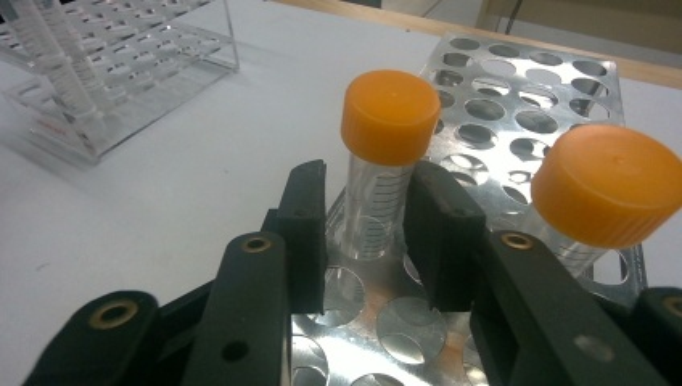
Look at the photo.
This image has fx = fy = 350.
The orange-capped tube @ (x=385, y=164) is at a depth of 71 mm.
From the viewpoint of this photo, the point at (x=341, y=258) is 100 mm away.
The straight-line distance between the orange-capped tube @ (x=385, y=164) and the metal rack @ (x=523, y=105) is 132 mm.
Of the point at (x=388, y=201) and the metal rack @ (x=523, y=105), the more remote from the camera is the metal rack @ (x=523, y=105).
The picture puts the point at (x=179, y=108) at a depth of 290 mm.
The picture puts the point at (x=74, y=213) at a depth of 214 mm.
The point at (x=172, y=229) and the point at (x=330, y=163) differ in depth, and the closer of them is the point at (x=172, y=229).
